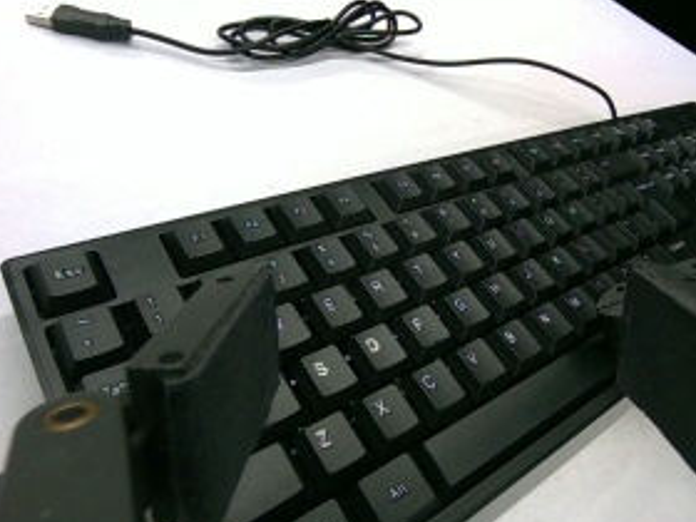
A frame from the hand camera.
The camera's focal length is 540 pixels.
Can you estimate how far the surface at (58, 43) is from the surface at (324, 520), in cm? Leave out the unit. 25.2
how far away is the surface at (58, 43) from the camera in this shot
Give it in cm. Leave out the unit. 26.9
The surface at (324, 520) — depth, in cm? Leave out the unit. 13.4
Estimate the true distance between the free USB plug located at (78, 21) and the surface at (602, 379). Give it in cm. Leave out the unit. 28.4
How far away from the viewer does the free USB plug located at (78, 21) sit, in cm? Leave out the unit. 27.2
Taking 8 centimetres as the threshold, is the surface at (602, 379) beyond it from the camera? yes
